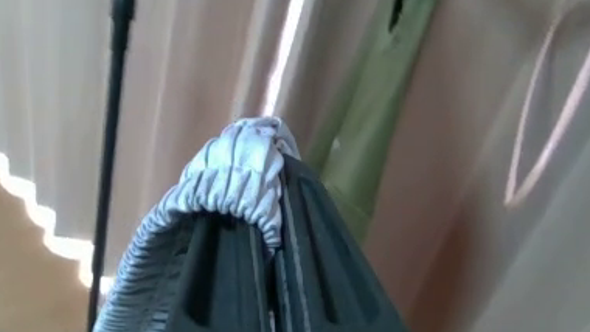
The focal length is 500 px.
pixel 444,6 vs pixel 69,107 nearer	Pixel 444,6.
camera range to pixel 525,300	63.6 centimeters.
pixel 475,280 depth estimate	66.2 centimeters.
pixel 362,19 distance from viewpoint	62.0 centimeters.
